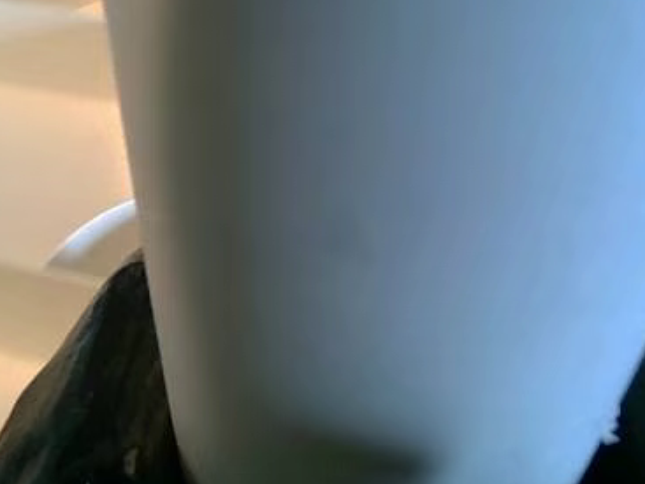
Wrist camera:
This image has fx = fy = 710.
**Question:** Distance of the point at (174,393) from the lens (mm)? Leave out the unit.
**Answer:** 62

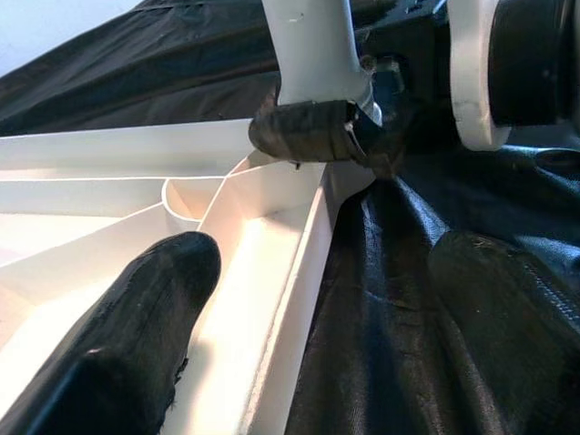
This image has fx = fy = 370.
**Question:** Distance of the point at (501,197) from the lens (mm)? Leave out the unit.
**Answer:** 162

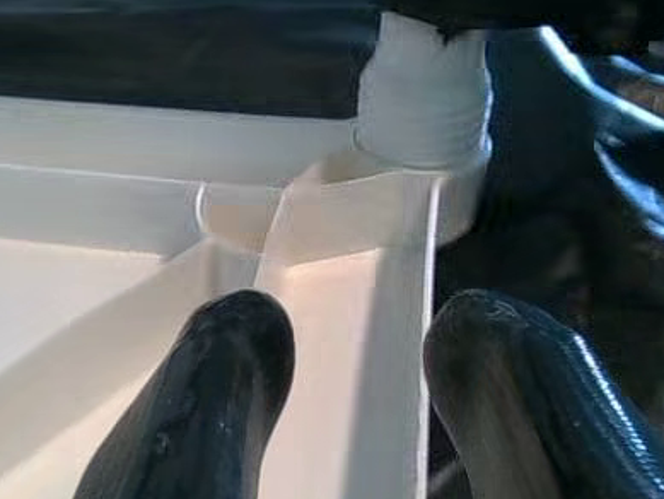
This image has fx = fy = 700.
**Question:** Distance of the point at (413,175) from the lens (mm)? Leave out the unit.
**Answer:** 260

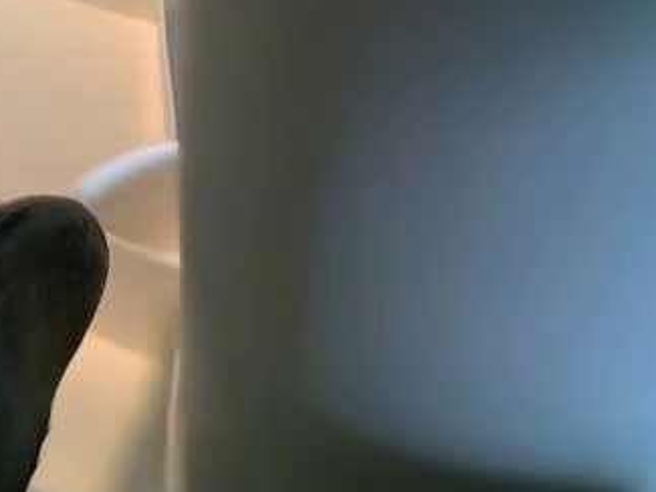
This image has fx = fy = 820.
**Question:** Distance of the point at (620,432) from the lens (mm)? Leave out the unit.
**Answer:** 63

